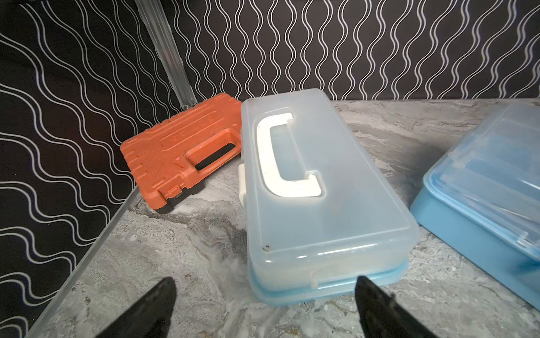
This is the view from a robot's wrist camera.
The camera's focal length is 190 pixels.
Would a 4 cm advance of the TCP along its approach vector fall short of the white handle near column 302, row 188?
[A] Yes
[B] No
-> A
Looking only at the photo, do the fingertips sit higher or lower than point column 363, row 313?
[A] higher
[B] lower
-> A
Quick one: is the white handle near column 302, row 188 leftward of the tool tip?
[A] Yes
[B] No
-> B
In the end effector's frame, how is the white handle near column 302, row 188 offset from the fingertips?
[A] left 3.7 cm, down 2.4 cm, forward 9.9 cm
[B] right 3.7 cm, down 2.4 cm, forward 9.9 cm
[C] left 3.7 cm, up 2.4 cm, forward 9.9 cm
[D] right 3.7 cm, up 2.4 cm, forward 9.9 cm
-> B
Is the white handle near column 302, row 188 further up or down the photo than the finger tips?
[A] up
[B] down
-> A
